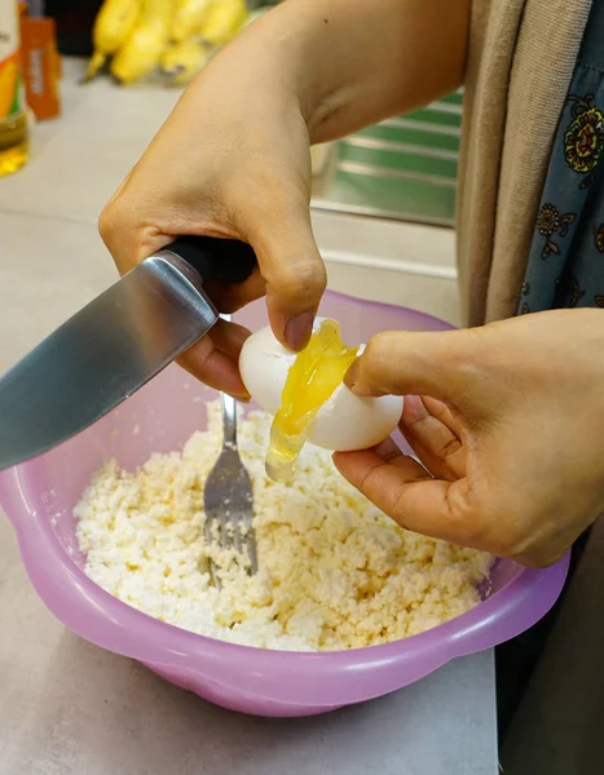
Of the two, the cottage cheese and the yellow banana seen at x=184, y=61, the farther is the yellow banana.
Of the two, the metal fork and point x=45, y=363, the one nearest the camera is point x=45, y=363.
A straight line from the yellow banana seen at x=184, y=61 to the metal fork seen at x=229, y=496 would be 505 mm long.
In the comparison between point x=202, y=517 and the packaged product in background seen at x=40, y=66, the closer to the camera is point x=202, y=517.
